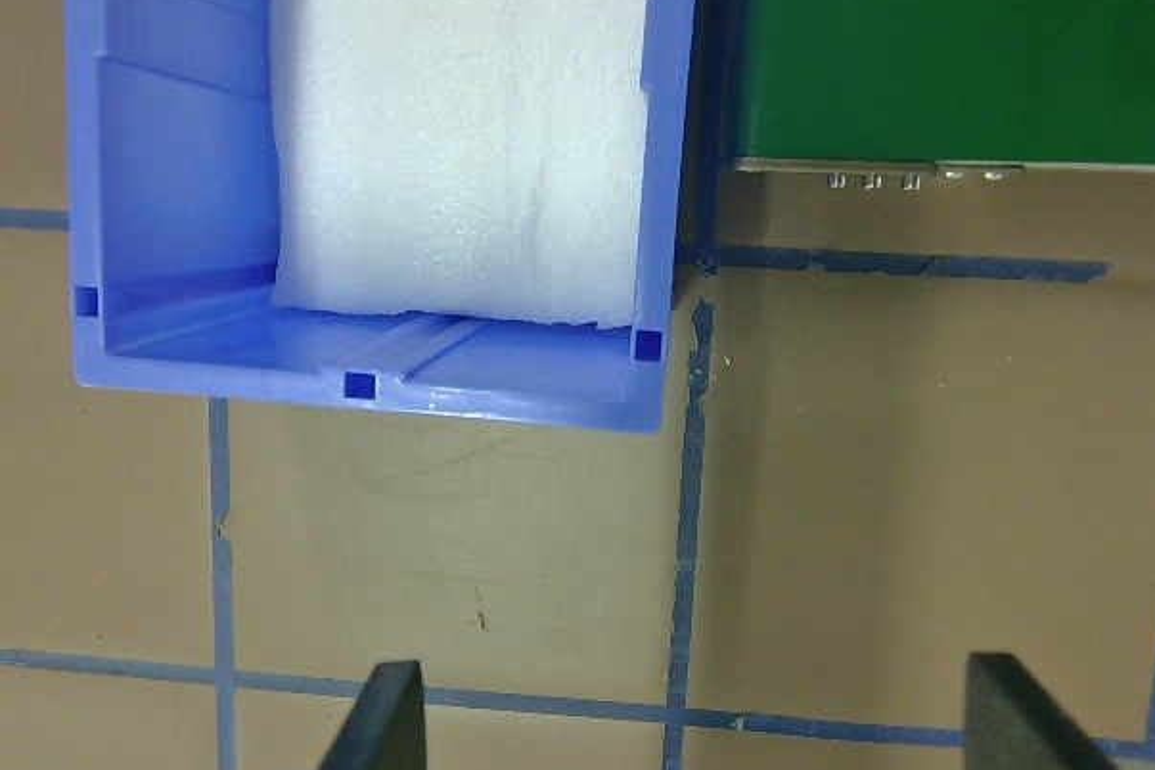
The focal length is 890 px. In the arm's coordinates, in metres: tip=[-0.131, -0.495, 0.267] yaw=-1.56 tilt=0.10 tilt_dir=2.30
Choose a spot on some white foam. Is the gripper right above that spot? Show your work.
White foam: pixel (462, 106)
Where the gripper would land: (684, 386)
Gap right in the image ≈ -0.098 m
Gap up in the image ≈ 0.130 m
Image right, in the arm's axes = (cos(yaw), sin(yaw)) = (cos(-1.56), sin(-1.56)) = (0.011, -1.000)
Image up, in the arm's axes = (-sin(yaw), cos(yaw)) = (1.000, 0.011)
Move = gap right × image right + gap up × image up = -0.098 × (0.011, -1.000) + 0.130 × (1.000, 0.011) = (0.129, 0.099) m
Target = tip + move = (-0.131, -0.495) + (0.129, 0.099) = (-0.002, -0.396) m
Length of the move = √(0.129² + 0.099²) = 0.163 m
Lined up (within 0.02 m)? 0.163 ≥ 0.02, so no
